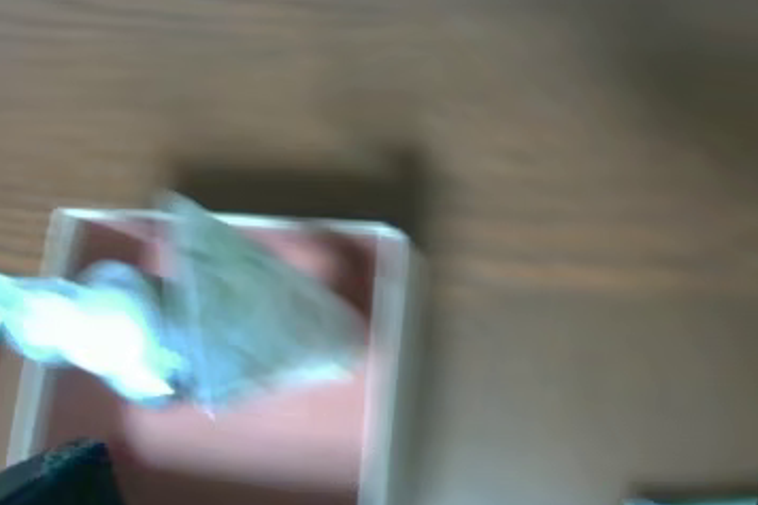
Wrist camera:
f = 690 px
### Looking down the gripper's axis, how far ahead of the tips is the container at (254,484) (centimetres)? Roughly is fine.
26 centimetres more.

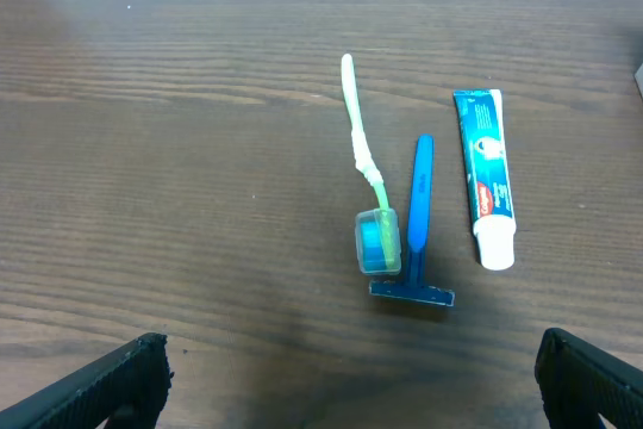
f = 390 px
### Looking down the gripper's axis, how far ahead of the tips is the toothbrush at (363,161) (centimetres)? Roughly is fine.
17 centimetres more.

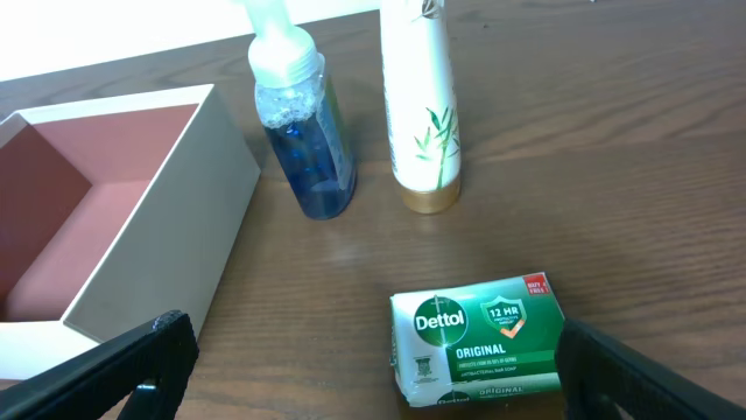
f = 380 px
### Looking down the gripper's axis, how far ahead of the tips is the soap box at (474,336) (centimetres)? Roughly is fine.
8 centimetres more.

